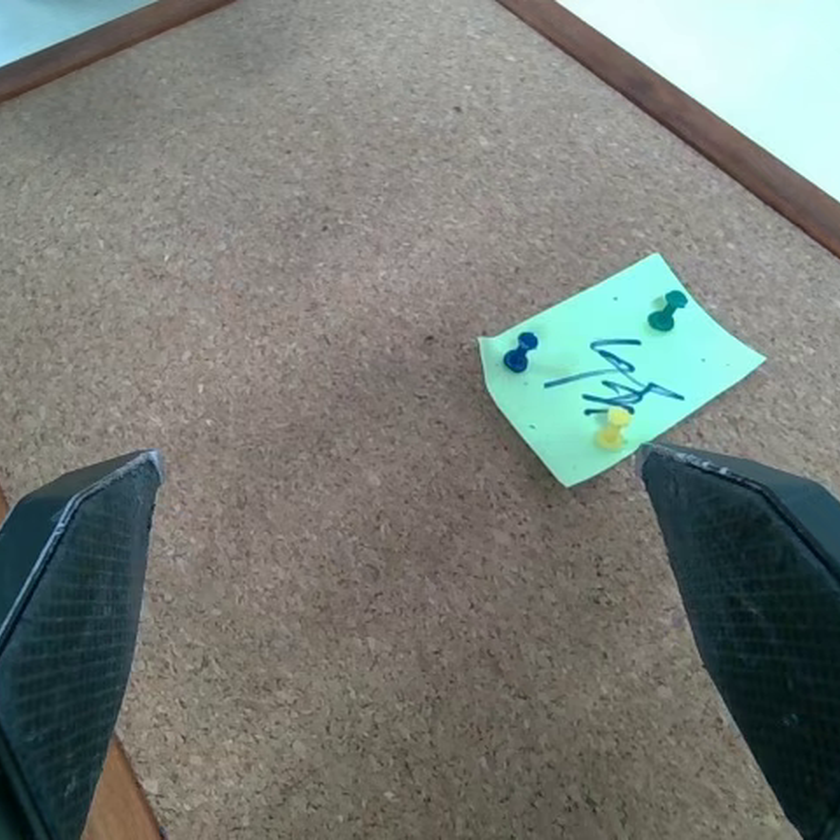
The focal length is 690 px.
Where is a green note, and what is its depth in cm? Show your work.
Location: (597, 359)
Edge pixels: (574, 297), (663, 431)
Span in the image = √((663 - 574)² + (431 - 297)²) = 161 px
True span ≈ 5.2 cm
Depth = focal length · true span / span in the image = 690 · 5.2 / 161 = 22.3 cm
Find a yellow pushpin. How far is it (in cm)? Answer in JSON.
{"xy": [609, 438], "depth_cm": 19.9}
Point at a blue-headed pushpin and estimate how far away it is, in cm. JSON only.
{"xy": [660, 319], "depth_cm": 21.6}
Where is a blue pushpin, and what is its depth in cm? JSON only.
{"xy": [517, 357], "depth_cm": 21.2}
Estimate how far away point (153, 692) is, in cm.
17.4
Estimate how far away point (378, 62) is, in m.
0.283
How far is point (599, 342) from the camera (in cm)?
21.5
